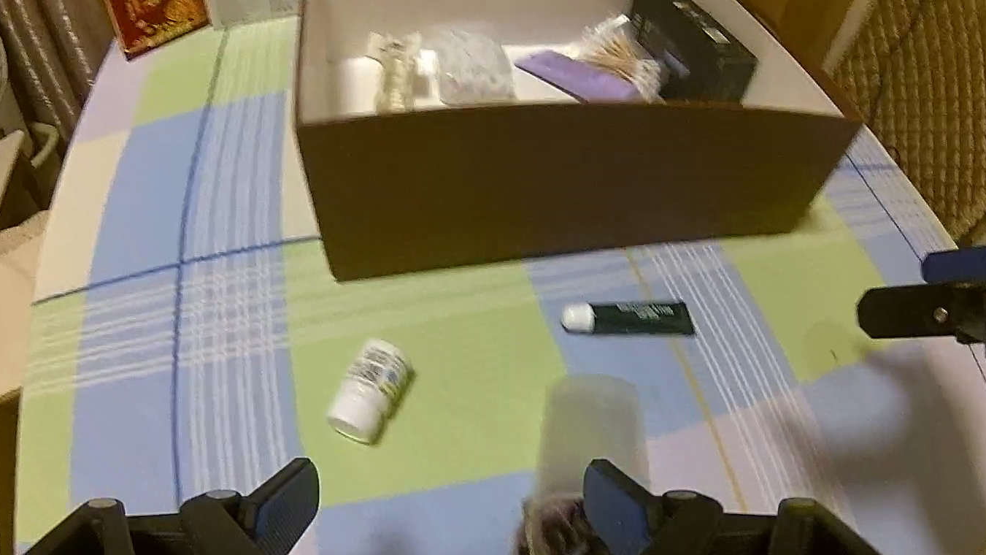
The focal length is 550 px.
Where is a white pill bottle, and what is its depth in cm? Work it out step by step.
Location: (371, 400)
Opposite edges: (345, 437), (395, 346)
Size in the image = √((395 − 345)² + (437 − 346)²) = 104 px
Actual size ≈ 5.1 cm
Depth = focal length × actual size / size in the image = 550 × 5.1 / 104 = 27.0 cm
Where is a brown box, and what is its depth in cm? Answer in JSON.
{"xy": [573, 192], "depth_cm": 28.4}
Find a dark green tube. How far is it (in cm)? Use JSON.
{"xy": [630, 317], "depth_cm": 30.0}
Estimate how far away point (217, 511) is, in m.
0.090
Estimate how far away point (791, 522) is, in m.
0.078
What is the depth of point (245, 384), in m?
0.287
